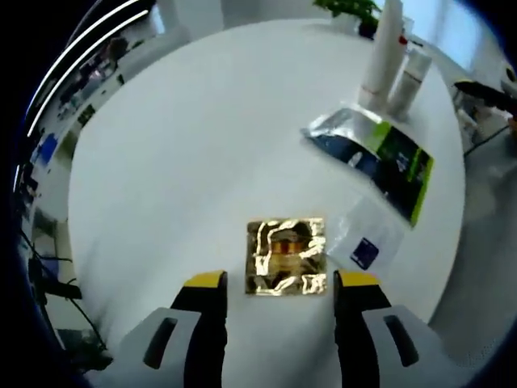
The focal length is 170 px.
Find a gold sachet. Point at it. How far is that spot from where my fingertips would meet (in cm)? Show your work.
Where the fingertips would meet: at (271, 264), depth ≈ 12.4 cm
Gold sachet: at (286, 256), depth ≈ 12.9 cm
Forward = object depth - fingertip depth = 12.9 - 12.4 = 0.5 cm
Right of the fingertips ≈ 1.2 cm
Down from the fingertips ≈ -0.5 cm
Total distance = √(forward² + right² + down²) = √(0.5² + 1.2² + (-0.5)²) = 1.4 cm
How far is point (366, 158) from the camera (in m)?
0.158
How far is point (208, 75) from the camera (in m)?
0.268
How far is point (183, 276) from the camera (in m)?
0.123
